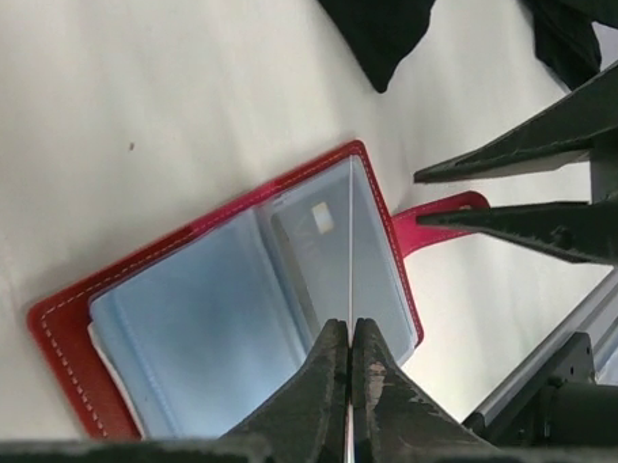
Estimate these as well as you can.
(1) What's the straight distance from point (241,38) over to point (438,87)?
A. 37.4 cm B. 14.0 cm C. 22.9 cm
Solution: B. 14.0 cm
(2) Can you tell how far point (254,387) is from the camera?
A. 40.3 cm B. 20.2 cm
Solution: B. 20.2 cm
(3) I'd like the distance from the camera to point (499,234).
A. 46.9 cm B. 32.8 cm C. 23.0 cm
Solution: C. 23.0 cm
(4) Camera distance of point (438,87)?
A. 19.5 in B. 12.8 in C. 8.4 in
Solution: B. 12.8 in
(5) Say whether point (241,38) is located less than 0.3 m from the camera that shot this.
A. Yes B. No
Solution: A. Yes
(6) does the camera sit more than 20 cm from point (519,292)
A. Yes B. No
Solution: A. Yes
